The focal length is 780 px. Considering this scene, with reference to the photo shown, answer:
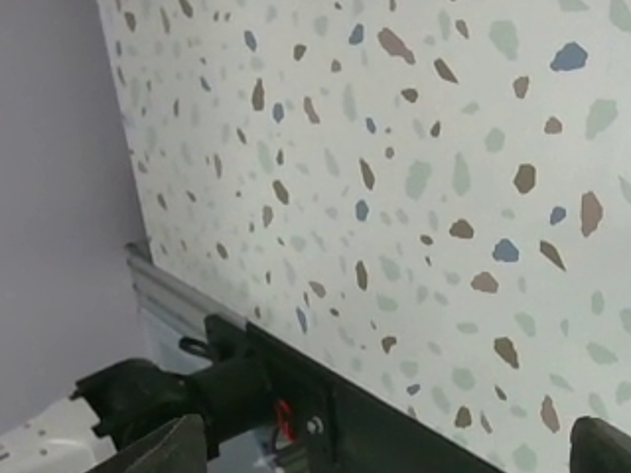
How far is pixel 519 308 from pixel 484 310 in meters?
0.027

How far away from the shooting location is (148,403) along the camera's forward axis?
1.869 feet

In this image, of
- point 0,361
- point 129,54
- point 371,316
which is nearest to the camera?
point 371,316

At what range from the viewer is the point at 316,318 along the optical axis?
22.51 inches

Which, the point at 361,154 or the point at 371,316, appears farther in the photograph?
the point at 371,316

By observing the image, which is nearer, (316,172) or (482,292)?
(482,292)

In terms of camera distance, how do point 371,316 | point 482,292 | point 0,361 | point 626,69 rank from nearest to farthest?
point 626,69, point 482,292, point 371,316, point 0,361

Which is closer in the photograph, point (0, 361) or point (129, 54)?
point (129, 54)

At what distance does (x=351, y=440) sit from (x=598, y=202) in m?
0.304

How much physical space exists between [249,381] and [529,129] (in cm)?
35.2

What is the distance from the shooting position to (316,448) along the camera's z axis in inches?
23.96

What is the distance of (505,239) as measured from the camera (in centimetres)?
38.4

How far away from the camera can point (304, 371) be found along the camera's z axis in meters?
0.594

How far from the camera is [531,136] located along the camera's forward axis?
0.354 meters

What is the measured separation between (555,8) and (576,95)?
0.036 meters

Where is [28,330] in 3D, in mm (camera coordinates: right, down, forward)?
(-297, 99, 832)

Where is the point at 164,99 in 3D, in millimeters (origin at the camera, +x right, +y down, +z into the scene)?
(-125, -113, 689)

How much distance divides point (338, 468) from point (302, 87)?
28.6 cm

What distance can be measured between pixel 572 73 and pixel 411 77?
4.16 inches

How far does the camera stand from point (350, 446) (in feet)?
1.864

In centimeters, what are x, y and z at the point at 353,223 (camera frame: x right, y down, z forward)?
(2.5, -0.7, 49.7)

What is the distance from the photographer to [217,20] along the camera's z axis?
572 millimetres

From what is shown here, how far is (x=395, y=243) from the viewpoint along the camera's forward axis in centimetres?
46.4
